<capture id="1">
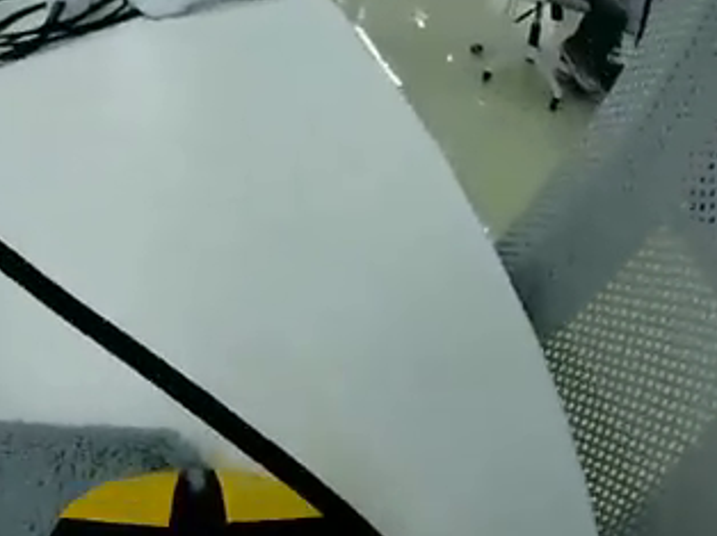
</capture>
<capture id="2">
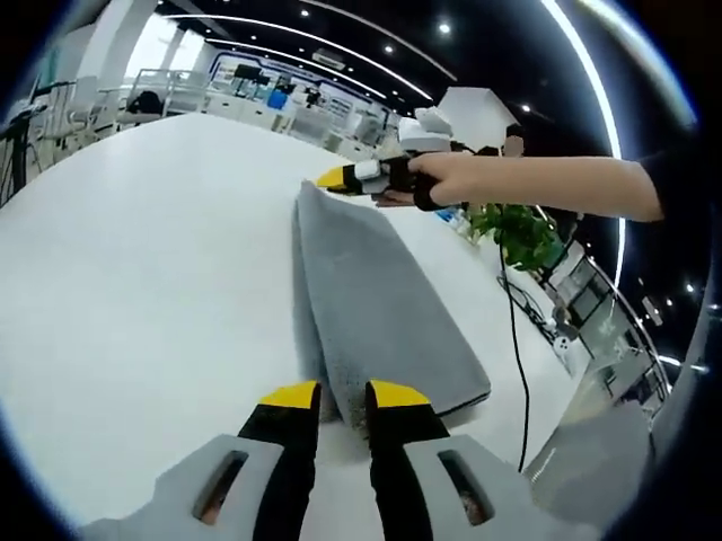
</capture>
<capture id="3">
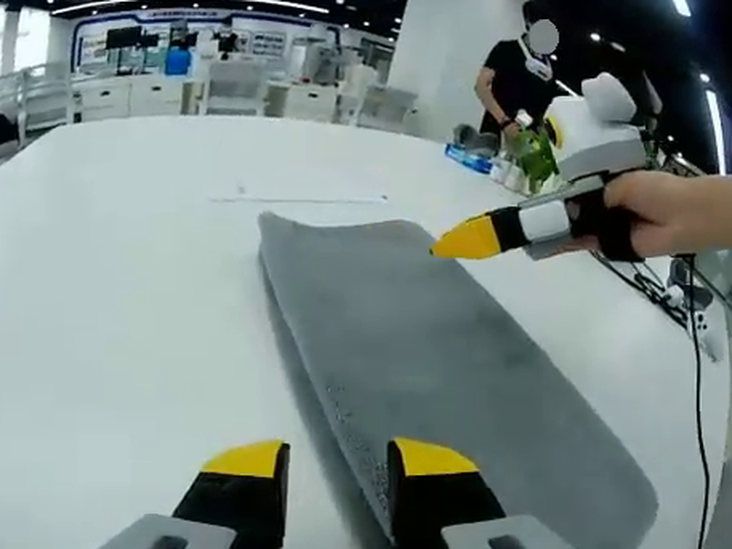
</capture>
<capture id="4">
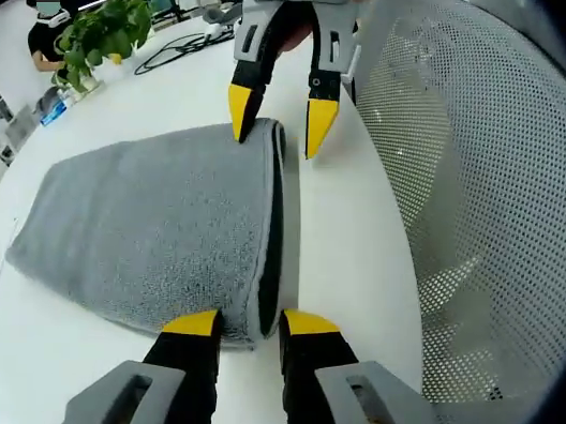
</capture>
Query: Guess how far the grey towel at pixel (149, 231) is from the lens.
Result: 14.3 cm
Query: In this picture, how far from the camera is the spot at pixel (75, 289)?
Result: 11.6 cm
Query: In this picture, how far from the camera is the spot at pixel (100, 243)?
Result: 13.9 cm
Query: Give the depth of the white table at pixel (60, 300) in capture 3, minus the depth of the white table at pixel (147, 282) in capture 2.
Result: 4.1 cm
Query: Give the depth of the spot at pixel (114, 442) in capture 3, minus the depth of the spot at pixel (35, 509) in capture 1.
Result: 2.0 cm
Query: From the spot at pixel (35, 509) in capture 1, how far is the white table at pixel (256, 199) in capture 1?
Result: 14.7 cm
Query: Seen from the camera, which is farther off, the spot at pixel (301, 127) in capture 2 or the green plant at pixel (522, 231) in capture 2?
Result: the spot at pixel (301, 127) in capture 2
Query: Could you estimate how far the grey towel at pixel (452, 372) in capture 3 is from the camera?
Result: 20.3 cm
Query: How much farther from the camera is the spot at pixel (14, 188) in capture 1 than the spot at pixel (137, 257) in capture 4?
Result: 5.8 cm
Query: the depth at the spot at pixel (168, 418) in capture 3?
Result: 14.4 cm
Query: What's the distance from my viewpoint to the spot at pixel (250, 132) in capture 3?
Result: 68.5 cm
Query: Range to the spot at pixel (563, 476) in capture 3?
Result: 14.9 cm
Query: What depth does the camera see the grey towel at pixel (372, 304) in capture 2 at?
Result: 21.5 cm
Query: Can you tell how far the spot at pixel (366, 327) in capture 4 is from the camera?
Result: 11.7 cm
